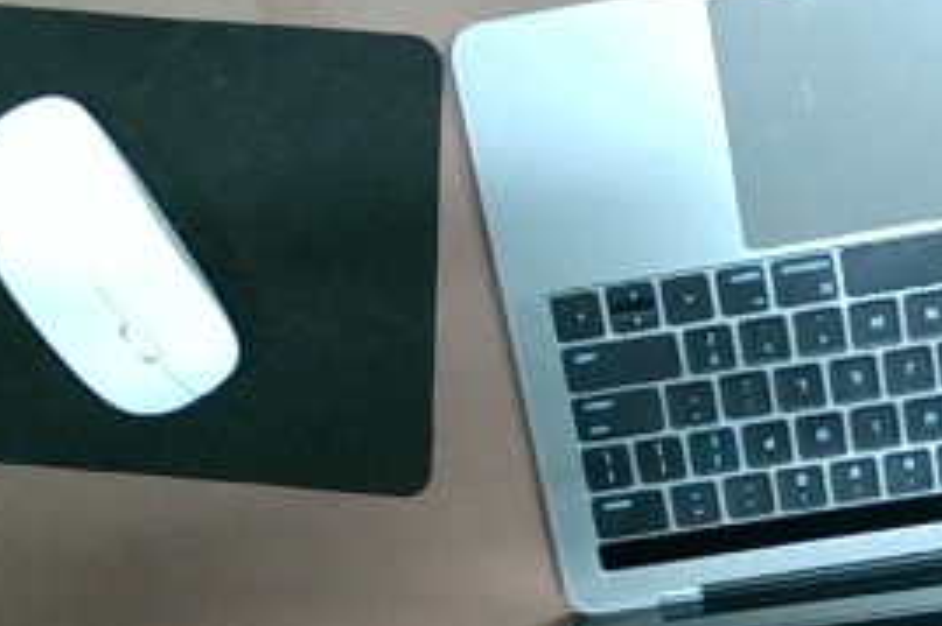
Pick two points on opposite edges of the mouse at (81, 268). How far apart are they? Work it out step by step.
Physical size: about 5.7 cm
Opposite edges: (22, 308), (162, 215)
Size in pixels = sqrt((162 - 22)^2 + (308 - 215)^2) = 168 px
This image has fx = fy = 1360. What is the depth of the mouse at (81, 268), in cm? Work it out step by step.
Distance from the camera = focal length * physical size / size in pixels = 1360 * 5.7 / 168 = 46.1 cm
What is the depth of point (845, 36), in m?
0.433
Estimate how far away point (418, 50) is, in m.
0.443
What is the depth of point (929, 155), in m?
0.443
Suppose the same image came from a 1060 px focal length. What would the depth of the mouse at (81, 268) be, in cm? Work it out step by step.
Distance from the camera = focal length * physical size / size in pixels = 1060 * 5.7 / 168 = 36.0 cm
